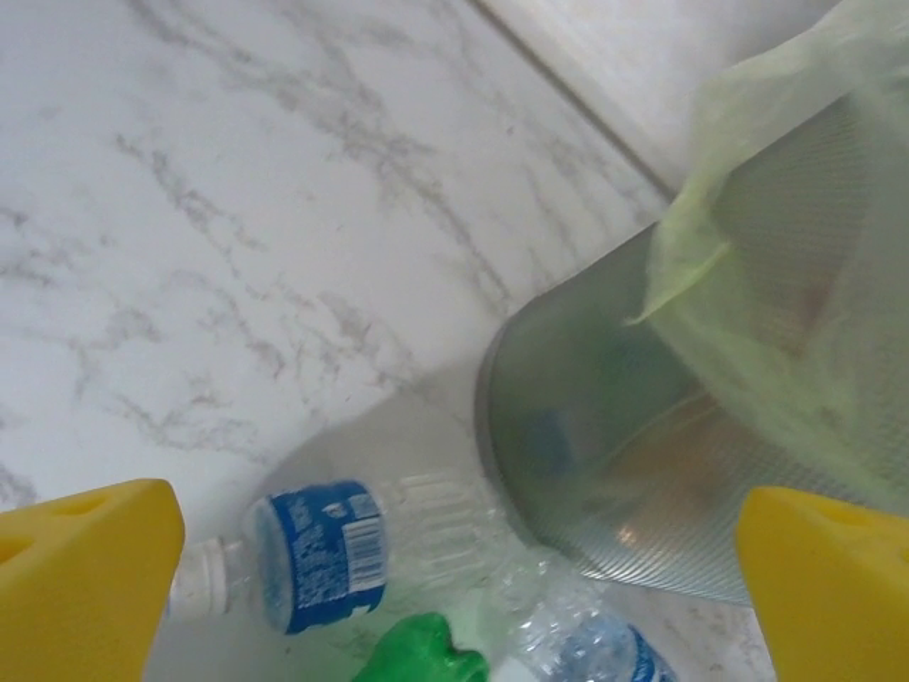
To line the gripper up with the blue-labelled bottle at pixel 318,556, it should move 60 mm to the left and 124 mm down.
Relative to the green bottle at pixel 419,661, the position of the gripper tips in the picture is higher.
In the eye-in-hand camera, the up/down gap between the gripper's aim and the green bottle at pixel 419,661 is 187 mm down.
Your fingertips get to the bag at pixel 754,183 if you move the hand 109 mm to the right, 22 mm up and 141 mm forward.
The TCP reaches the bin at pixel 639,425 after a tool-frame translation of 81 mm to the right, 85 mm down and 132 mm forward.
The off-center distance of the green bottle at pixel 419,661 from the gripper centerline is 18 mm to the left.
